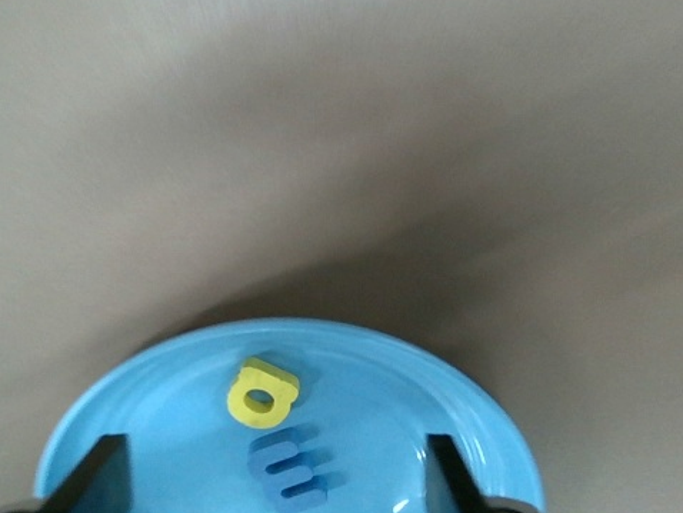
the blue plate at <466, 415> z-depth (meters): 0.210
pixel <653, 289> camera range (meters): 0.211
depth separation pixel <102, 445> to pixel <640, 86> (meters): 0.041
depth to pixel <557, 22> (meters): 0.174
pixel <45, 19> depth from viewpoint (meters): 0.166
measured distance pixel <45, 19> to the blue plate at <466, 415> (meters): 0.198
